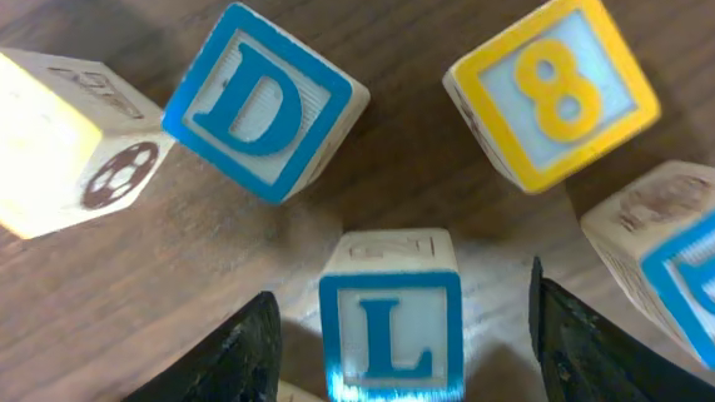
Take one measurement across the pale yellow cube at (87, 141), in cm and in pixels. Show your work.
Real size ~ 4.1 cm
Opposite edges: (87, 60), (87, 221)
Size in the image = 221 - 60 = 161 px
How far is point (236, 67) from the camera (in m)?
0.081
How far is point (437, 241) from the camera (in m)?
0.103
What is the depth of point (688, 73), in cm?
10.7
